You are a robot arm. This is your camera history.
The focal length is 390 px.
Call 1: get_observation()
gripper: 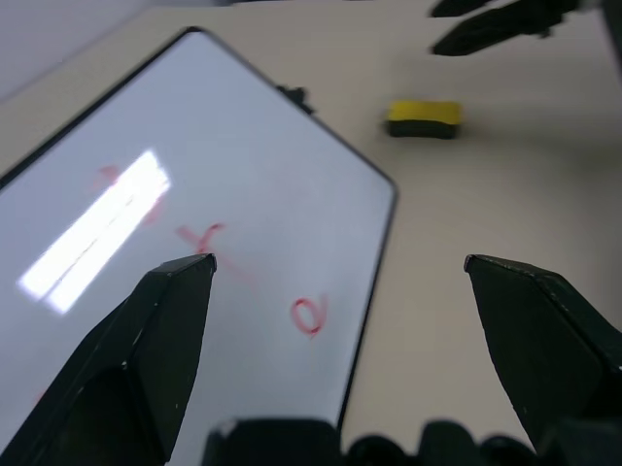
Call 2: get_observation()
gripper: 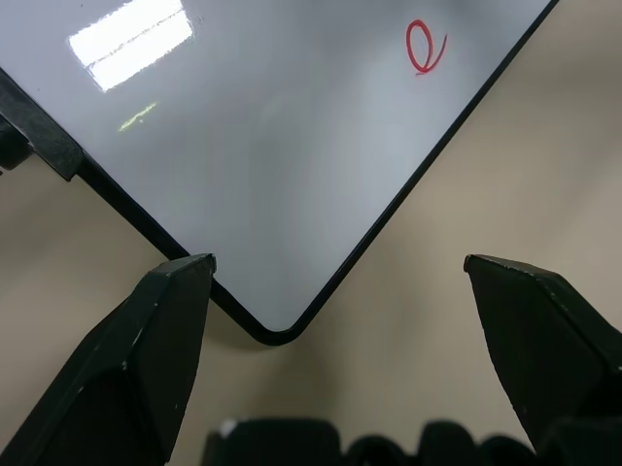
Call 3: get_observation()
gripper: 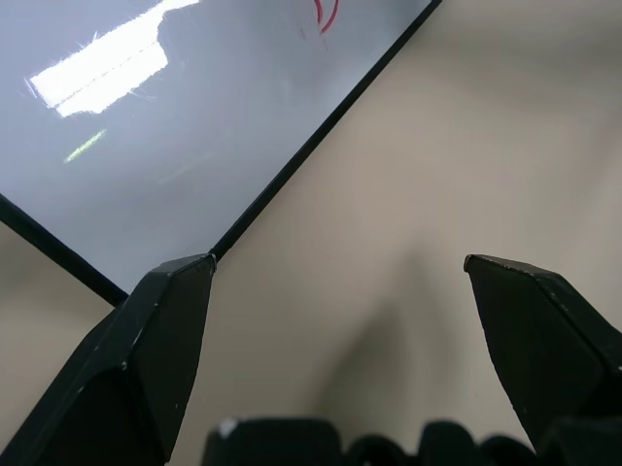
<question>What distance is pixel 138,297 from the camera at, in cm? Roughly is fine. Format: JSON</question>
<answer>{"estimate_cm": 7}</answer>
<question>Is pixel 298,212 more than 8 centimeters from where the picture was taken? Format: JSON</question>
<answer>{"estimate": true}</answer>
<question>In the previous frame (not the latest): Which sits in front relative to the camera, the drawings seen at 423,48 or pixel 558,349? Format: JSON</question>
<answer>{"estimate": "pixel 558,349"}</answer>
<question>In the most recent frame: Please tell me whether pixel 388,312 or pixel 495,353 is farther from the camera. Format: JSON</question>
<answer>{"estimate": "pixel 388,312"}</answer>
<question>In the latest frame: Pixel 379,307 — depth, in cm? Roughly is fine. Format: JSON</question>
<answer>{"estimate_cm": 14}</answer>
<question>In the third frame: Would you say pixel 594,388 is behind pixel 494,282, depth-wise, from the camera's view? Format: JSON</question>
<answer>{"estimate": false}</answer>
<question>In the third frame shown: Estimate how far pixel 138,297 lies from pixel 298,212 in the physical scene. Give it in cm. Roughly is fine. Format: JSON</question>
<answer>{"estimate_cm": 9}</answer>
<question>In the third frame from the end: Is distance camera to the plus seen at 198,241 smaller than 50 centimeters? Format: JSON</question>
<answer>{"estimate": true}</answer>
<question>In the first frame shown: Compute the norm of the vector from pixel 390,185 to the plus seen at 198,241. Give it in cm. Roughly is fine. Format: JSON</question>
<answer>{"estimate_cm": 19}</answer>
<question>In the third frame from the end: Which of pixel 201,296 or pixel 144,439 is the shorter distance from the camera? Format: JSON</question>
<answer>{"estimate": "pixel 144,439"}</answer>
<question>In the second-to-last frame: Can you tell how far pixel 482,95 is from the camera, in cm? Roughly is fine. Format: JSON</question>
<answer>{"estimate_cm": 20}</answer>
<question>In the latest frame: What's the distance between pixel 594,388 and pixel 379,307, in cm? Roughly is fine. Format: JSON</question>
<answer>{"estimate_cm": 8}</answer>
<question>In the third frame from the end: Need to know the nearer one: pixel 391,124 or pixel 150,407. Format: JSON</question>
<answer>{"estimate": "pixel 150,407"}</answer>
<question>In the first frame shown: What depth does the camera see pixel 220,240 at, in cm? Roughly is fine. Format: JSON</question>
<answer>{"estimate_cm": 23}</answer>
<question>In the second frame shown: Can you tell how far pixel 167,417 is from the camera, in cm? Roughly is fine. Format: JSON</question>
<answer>{"estimate_cm": 7}</answer>
